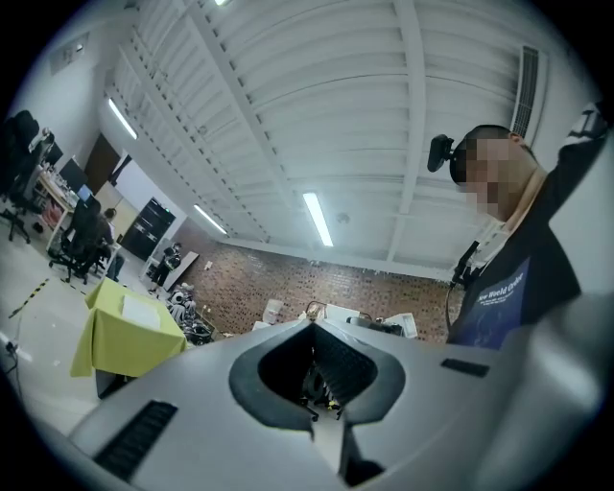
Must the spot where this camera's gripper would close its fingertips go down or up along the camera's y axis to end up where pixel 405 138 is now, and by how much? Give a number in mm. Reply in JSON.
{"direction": "up", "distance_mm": 1178}

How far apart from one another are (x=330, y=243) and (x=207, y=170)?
274.9cm

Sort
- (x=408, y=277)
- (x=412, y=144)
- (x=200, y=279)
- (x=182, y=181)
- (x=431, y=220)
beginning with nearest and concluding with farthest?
(x=412, y=144), (x=431, y=220), (x=408, y=277), (x=182, y=181), (x=200, y=279)

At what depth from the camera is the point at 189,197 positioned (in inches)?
139.00

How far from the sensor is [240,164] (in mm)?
2135

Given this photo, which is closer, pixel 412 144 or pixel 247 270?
pixel 412 144

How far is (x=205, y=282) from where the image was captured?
156.81 inches

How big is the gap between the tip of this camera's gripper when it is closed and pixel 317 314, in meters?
2.376

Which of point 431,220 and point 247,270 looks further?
point 247,270

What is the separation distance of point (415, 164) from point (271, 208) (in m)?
2.604

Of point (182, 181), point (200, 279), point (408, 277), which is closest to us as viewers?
point (408, 277)

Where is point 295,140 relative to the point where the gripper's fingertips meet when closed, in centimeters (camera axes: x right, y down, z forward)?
(-18.4, -137.7, 145.9)

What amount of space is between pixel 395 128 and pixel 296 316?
127.96 inches

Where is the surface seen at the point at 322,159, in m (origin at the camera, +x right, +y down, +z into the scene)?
(0.163, -1.120, 1.701)

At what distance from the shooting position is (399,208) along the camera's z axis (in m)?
1.909

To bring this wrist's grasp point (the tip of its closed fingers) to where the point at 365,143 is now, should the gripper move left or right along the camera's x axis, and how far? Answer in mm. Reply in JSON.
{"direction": "right", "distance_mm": 599}

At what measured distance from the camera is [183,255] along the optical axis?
5.287 meters

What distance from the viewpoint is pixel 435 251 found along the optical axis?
2.278 meters

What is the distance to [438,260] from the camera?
2.410 metres

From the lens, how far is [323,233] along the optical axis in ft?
7.688

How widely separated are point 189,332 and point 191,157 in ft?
10.530

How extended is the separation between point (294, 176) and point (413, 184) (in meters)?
1.625

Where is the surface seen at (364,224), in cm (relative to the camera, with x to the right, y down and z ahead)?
(95.5, -38.5, 247.0)

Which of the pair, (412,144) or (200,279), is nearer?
(412,144)

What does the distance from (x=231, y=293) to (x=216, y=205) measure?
8.063ft

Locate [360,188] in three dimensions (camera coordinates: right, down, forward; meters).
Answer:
(0.697, -0.811, 1.884)

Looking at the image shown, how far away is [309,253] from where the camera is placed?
347.4cm
